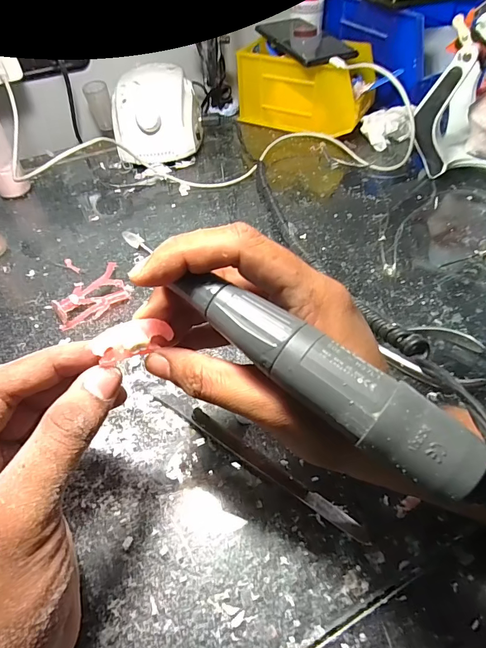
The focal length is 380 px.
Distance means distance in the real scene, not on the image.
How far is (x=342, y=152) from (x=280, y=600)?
488 mm

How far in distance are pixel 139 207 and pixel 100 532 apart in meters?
0.333

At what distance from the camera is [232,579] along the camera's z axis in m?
0.207

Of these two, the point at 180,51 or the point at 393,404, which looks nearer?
the point at 393,404

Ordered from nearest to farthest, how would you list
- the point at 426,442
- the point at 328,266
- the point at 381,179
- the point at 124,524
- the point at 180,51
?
the point at 426,442 → the point at 124,524 → the point at 328,266 → the point at 381,179 → the point at 180,51

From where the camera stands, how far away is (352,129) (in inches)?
19.59

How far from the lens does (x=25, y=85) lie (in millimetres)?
494

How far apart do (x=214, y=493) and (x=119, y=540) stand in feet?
0.194

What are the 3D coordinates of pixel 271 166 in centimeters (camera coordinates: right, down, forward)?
(3.6, -19.8, 48.2)

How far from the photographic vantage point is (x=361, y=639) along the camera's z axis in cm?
19.1

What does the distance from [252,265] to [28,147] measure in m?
0.538

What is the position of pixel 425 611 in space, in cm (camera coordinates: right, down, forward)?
(9.4, 14.8, 19.6)

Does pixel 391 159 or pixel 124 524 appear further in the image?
pixel 391 159

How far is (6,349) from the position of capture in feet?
1.018

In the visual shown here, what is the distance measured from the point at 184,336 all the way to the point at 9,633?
0.402ft

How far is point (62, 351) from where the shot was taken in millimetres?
170

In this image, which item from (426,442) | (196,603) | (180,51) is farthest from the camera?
(180,51)

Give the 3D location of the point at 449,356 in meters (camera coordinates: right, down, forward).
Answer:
(0.160, 0.025, 0.295)

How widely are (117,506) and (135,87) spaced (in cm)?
46.3

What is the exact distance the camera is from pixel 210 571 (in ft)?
0.687

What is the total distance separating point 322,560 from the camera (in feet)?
0.694

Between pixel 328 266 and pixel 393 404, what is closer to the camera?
pixel 393 404

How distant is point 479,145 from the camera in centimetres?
42.7
